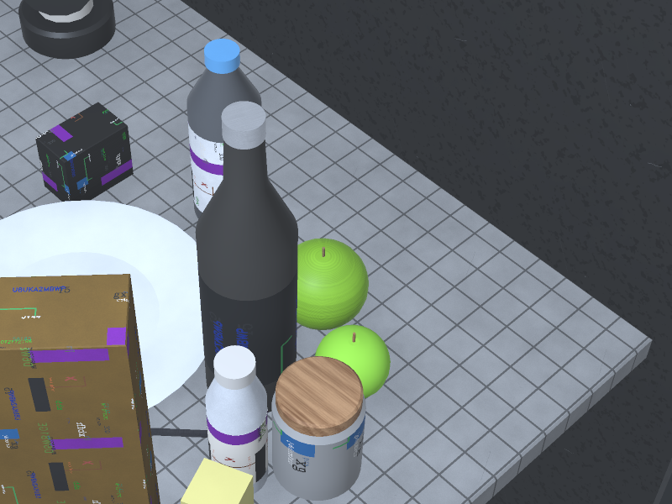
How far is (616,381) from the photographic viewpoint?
3.808 feet

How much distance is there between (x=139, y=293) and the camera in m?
1.175

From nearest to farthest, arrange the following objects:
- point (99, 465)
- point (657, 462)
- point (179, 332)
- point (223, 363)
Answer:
point (99, 465), point (223, 363), point (179, 332), point (657, 462)

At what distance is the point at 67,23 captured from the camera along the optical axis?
1370mm

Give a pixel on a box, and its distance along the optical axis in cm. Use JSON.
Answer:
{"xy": [85, 154], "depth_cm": 120.9}

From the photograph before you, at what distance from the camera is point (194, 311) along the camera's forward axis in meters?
1.154

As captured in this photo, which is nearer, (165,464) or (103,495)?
(103,495)

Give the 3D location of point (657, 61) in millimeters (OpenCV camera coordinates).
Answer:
(285, -169, 1177)

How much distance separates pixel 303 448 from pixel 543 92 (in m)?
0.498

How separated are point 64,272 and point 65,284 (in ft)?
1.242

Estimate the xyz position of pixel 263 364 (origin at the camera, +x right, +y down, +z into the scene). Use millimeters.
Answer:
(-57, 89, 1048)

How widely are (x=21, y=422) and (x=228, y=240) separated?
7.92 inches

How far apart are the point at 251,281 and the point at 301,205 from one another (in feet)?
0.975

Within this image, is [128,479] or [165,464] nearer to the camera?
[128,479]

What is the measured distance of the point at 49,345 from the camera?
2.580 feet

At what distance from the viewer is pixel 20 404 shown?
2.710 ft

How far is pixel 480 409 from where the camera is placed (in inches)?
43.67

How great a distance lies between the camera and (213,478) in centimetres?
99.6
